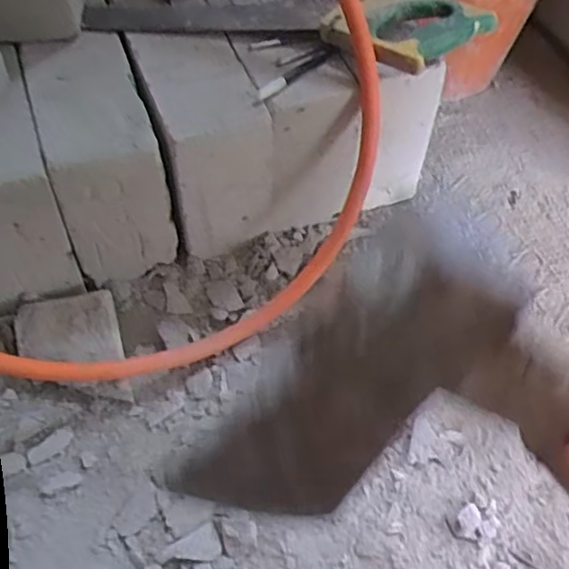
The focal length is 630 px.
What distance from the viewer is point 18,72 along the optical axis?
2.095ft

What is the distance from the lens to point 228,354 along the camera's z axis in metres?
0.665

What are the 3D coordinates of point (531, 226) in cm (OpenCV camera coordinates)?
(31.4, -7.4, 80.2)

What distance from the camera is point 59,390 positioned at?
0.640 m

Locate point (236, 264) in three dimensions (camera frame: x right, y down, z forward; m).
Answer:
(-0.056, -0.023, 0.730)

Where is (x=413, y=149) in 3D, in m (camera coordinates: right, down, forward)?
(0.151, -0.159, 0.742)

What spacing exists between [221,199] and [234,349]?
0.159 meters

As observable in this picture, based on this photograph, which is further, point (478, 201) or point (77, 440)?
point (478, 201)

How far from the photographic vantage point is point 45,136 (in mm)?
591

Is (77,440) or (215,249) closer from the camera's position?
(77,440)

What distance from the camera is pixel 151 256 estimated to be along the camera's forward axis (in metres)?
0.698

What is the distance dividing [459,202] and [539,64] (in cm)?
34.1

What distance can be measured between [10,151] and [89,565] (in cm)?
37.5

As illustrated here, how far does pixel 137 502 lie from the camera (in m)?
0.583

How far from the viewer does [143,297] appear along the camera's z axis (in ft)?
2.323

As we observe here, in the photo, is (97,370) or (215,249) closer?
(97,370)

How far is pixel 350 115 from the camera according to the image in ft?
2.136

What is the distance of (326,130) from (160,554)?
17.12 inches

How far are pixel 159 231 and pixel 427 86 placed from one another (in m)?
0.324

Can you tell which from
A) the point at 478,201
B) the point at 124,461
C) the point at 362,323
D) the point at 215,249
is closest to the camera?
the point at 362,323

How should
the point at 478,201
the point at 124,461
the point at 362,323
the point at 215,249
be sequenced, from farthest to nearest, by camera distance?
the point at 478,201 → the point at 215,249 → the point at 124,461 → the point at 362,323

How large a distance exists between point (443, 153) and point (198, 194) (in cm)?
38.9

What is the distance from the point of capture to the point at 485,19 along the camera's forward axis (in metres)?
0.629
